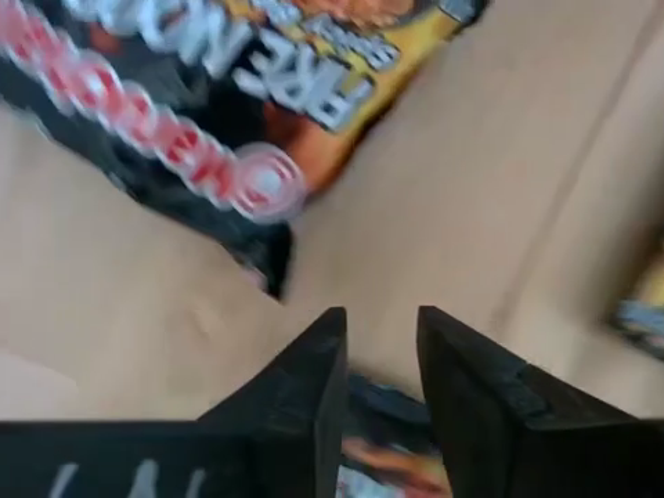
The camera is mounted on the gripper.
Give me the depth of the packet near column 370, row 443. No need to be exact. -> Approximately 16 centimeters.
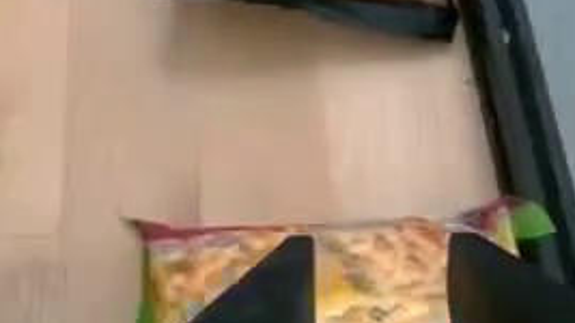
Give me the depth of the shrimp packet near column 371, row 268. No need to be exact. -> Approximately 21 centimeters.
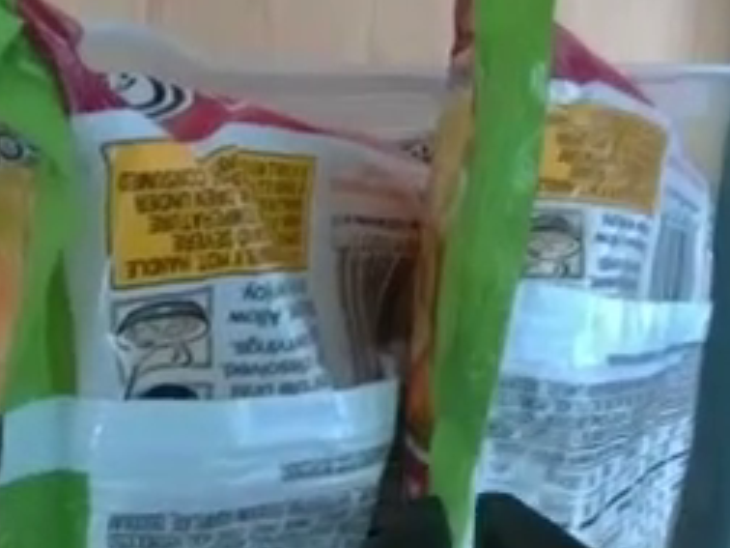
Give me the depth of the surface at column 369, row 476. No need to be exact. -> Approximately 11 centimeters.
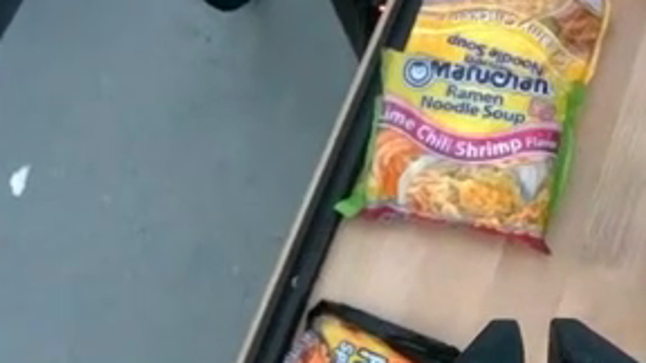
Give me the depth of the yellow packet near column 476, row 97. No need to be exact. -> Approximately 46 centimeters.
